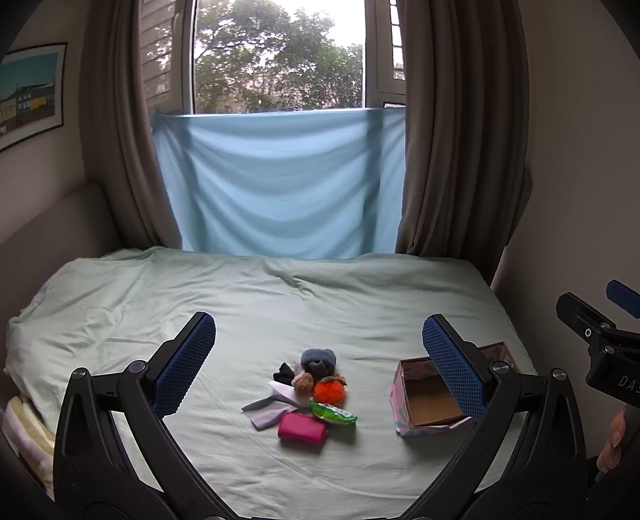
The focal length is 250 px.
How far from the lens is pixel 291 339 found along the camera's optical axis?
691mm

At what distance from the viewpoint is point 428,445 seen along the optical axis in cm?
38.3

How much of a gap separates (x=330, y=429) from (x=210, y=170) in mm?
1168

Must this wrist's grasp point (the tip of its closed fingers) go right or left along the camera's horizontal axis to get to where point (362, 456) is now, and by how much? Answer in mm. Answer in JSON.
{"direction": "right", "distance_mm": 92}

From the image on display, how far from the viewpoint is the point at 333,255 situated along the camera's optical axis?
128.8 cm

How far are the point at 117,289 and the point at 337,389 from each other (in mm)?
933

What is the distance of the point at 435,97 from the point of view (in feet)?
2.264

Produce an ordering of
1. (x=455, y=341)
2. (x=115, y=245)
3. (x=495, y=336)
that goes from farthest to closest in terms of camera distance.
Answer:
(x=115, y=245) → (x=495, y=336) → (x=455, y=341)

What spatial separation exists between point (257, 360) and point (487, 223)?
1074mm

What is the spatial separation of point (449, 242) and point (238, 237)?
1051 mm

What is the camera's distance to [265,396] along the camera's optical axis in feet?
1.729

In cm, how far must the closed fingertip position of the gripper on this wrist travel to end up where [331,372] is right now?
51.8

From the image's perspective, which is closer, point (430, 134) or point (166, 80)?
point (430, 134)

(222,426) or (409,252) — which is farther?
(409,252)

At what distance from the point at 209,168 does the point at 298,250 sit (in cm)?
62.3

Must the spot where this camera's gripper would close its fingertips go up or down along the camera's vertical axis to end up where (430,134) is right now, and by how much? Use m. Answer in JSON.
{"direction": "up", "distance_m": 0.434}

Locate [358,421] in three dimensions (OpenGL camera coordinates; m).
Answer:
(0.090, -0.412, -0.467)

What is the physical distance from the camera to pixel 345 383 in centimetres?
53.3

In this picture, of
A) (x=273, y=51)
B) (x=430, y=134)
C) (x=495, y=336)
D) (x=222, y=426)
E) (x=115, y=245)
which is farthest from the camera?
(x=115, y=245)

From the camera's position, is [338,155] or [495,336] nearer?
[495,336]

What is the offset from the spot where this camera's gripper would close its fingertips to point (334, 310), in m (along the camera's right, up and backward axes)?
(0.047, -0.176, -0.661)

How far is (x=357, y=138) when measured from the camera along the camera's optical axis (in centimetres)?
99.7

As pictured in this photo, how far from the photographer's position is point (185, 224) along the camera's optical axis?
1250 millimetres

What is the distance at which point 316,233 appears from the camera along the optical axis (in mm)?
1229

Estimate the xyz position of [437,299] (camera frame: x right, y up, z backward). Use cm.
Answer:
(41.7, -19.0, -79.5)

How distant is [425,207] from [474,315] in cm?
44.4

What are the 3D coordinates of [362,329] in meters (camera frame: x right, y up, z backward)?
(0.129, -0.253, -0.717)
